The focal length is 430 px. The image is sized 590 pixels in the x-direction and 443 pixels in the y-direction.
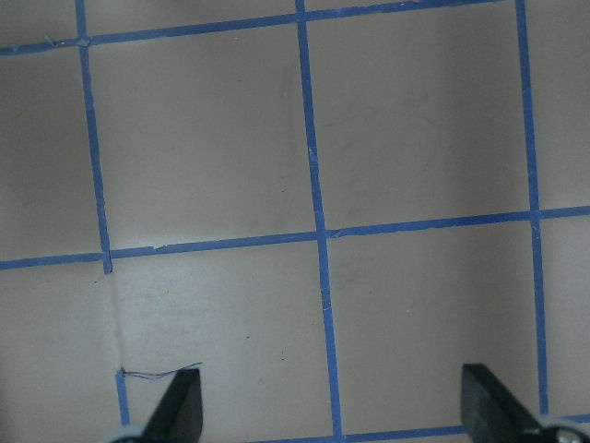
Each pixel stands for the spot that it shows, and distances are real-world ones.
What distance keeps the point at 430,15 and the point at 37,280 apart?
1.748 ft

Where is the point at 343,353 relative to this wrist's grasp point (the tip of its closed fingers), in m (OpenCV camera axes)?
(0.042, 0.094, 0.332)

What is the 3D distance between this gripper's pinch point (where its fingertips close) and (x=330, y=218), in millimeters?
328

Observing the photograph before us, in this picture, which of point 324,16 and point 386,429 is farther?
point 386,429

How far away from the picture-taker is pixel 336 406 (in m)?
0.497

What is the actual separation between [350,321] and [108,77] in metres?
0.385

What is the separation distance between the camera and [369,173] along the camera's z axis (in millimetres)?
477

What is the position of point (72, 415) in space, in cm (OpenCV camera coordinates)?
(-26.6, 23.0, 50.5)

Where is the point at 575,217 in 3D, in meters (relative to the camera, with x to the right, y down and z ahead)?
(0.311, -0.005, 0.476)

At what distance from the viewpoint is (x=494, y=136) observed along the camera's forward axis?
472 millimetres

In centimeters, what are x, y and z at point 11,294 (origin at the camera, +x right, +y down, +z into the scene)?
(-33.2, 8.5, 49.6)

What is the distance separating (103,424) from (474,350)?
1.445 feet

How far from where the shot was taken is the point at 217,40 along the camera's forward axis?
0.471 metres

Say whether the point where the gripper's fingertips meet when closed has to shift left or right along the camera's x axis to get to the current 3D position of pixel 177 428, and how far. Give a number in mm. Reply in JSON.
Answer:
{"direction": "left", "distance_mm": 44}

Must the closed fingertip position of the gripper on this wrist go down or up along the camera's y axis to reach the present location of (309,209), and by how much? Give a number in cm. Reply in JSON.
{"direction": "up", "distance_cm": 7.1}

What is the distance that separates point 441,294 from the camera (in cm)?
48.5

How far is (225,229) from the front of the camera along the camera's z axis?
485mm

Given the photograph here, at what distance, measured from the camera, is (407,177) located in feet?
1.564

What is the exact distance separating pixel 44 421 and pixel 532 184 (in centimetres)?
62.7

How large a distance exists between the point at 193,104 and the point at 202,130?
30mm

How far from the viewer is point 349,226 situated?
482mm

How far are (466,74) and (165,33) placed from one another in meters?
0.333

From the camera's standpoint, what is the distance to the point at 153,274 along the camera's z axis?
0.491 meters
